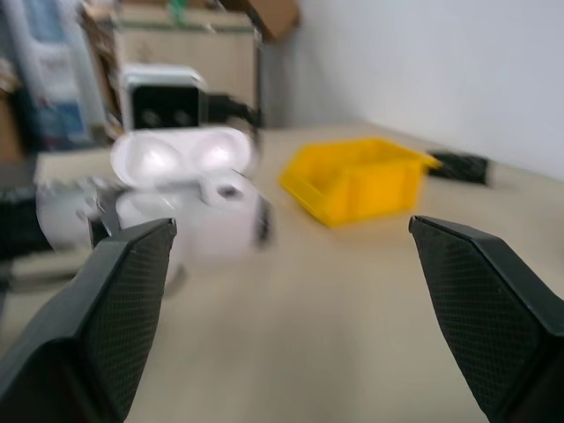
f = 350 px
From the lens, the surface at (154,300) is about 3.3 in away.
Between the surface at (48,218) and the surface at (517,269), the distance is 12.1 in.
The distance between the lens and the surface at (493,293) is 2.6 in.
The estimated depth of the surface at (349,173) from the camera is 17.3 in.
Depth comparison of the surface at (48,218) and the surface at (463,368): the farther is the surface at (48,218).
